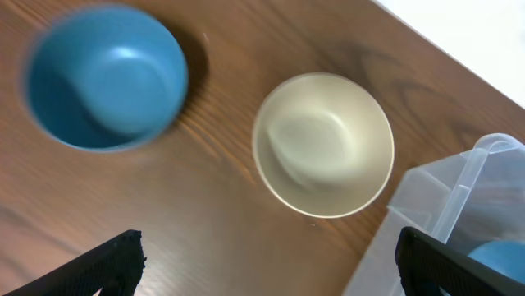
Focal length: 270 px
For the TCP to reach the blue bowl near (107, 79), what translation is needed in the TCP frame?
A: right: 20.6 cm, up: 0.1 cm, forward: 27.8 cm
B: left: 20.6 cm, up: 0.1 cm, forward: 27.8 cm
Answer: B
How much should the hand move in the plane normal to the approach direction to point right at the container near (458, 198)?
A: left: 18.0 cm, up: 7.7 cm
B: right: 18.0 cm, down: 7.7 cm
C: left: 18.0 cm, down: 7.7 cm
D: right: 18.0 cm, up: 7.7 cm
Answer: B
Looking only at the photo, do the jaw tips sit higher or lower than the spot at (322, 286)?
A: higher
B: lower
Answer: A
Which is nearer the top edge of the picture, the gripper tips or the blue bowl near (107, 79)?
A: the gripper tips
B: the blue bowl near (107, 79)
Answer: B
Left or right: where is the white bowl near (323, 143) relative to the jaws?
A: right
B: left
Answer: A
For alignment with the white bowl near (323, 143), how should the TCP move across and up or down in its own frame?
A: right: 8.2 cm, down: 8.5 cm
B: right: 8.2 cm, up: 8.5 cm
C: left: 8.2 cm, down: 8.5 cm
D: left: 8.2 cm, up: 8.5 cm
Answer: A
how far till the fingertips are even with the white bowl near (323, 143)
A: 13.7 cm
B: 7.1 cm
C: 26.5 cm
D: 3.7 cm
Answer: C
